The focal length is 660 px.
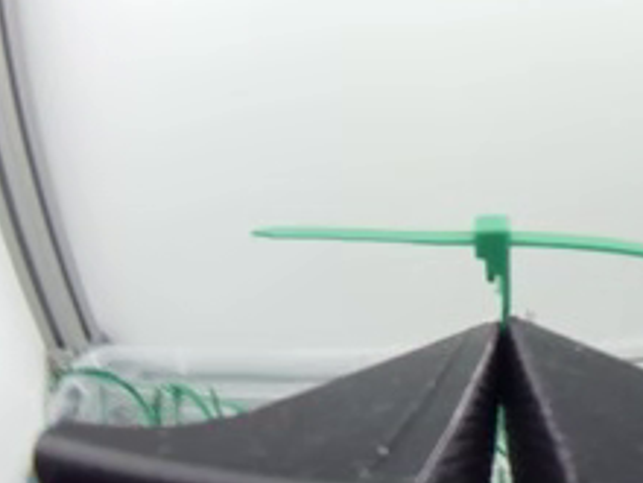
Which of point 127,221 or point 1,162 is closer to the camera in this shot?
point 1,162

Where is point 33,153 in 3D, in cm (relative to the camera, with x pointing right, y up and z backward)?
(-23.5, 6.1, -49.6)

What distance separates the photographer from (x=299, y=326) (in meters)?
0.57

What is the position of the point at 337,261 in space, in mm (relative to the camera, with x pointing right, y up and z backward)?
(12, -16, -529)

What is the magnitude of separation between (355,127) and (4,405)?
367 mm

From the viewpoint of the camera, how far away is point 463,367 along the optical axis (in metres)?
0.08

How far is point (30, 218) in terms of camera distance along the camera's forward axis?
501mm

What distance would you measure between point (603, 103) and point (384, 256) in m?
0.20

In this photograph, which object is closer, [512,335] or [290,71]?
[512,335]

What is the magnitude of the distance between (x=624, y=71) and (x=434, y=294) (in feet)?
0.76

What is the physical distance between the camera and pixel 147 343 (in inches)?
23.77

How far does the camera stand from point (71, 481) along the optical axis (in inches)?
1.83

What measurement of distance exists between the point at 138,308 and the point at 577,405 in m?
0.56

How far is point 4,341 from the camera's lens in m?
0.51

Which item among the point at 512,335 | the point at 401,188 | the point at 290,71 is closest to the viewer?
the point at 512,335

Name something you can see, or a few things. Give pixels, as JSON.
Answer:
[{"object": "looped green cable tie", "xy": [483, 232]}]

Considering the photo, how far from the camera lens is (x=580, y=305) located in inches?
20.53

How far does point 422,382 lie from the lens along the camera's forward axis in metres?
0.07
